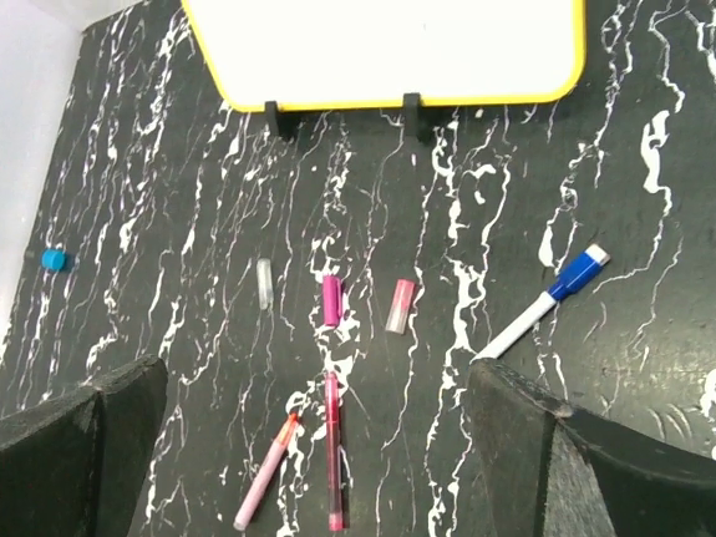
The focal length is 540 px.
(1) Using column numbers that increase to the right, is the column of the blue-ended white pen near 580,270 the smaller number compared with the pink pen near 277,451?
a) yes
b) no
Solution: b) no
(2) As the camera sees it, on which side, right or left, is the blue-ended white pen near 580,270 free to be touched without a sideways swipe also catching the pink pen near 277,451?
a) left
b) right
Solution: b) right
